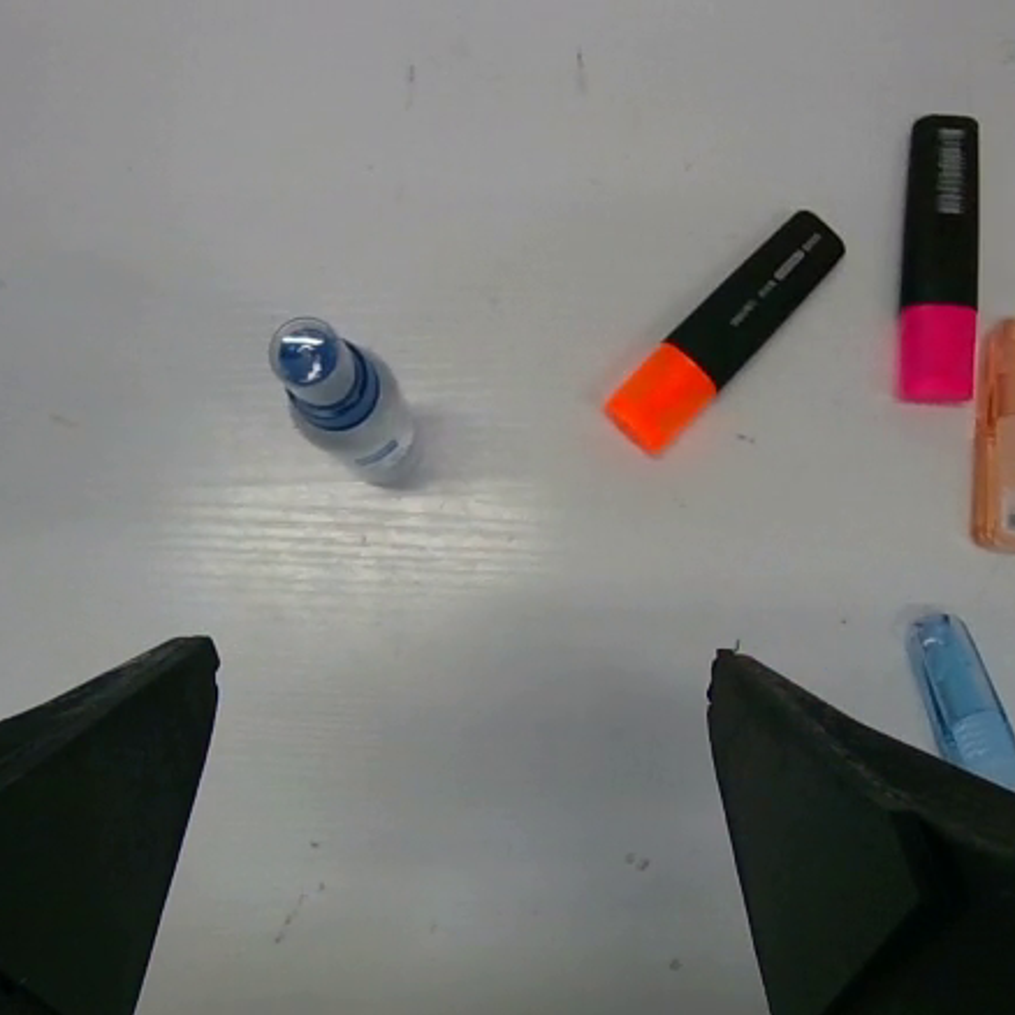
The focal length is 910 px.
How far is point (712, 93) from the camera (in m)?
0.339
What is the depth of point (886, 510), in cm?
33.4
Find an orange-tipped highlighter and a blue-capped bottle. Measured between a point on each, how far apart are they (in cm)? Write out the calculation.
Orange-tipped highlighter: at (749, 307), depth ≈ 32.3 cm
Blue-capped bottle: at (346, 404), depth ≈ 23.0 cm
Difference in the image plane ≈ 13.8 cm
Depth difference = 32.3 − 23.0 = 9.3 cm
Total distance = √(difference in the image plane² + depth difference²) = √(13.8² + 9.3²) = 16.6 cm
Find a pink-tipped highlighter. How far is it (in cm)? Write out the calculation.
Pixel: (939, 260)
Edges: (935, 402), (944, 117)
Size in pixels = √((944 − 935)² + (402 − 117)²) = 285 px
Actual size ≈ 10.4 cm
Depth = focal length × actual size ÷ size in pixels = 910 × 10.4 ÷ 285 = 33.2 cm
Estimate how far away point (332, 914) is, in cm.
33.0
